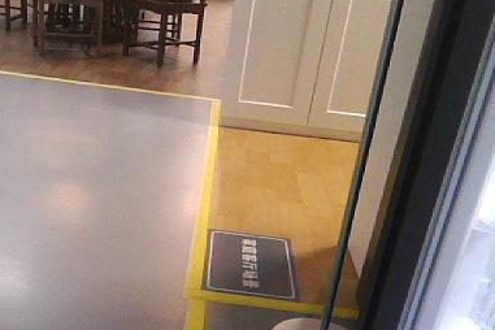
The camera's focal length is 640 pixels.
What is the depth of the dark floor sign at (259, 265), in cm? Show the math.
True span ≈ 28.7 cm
Endpoints: (207, 259), (294, 269)
Span in the image = √((294 − 207)² + (269 − 259)²) = 88 px
Depth = focal length × true span ÷ span in the image = 640 × 28.7 ÷ 88 = 208.7 cm
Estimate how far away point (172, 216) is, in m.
2.421
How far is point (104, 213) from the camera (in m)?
2.392
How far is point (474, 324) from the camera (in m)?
1.112
